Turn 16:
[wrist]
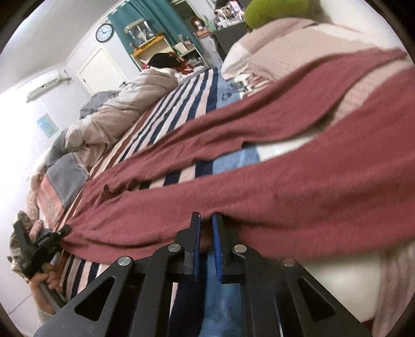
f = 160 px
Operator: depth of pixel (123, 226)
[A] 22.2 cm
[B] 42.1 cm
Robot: [A] 22.2 cm
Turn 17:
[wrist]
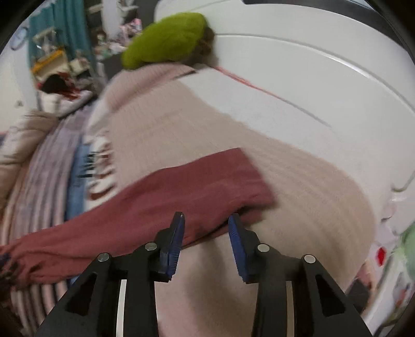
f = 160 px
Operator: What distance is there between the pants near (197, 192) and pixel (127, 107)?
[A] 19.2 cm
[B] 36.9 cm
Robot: [B] 36.9 cm
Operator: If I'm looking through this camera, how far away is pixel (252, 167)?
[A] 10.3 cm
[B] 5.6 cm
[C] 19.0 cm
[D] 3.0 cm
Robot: [C] 19.0 cm
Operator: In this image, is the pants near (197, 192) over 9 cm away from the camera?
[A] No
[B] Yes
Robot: [B] Yes
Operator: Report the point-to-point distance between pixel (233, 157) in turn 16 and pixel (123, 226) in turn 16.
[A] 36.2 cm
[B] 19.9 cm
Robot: [B] 19.9 cm
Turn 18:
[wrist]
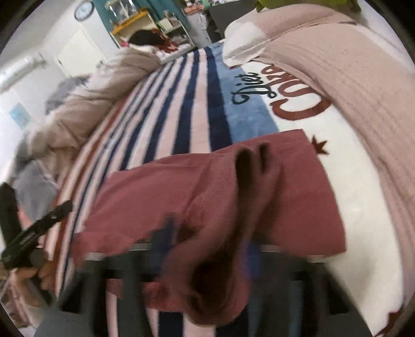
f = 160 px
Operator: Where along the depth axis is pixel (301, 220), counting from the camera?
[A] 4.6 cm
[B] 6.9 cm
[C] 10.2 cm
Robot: [C] 10.2 cm
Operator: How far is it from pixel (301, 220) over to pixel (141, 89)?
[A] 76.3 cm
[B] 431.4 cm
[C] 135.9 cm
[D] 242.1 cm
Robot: [A] 76.3 cm
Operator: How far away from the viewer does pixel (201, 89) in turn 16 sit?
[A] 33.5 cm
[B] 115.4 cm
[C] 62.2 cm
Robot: [C] 62.2 cm
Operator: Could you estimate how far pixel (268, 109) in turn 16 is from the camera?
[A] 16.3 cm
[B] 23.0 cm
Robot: [B] 23.0 cm
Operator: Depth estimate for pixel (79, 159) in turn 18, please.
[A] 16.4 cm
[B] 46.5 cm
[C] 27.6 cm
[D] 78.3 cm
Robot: [B] 46.5 cm
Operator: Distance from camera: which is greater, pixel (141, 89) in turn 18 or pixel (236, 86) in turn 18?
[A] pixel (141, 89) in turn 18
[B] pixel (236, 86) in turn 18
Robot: [A] pixel (141, 89) in turn 18
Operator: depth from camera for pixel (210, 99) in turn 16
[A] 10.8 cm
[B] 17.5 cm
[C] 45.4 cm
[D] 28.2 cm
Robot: [C] 45.4 cm
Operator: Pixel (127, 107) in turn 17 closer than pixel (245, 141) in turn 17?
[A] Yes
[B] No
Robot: [B] No
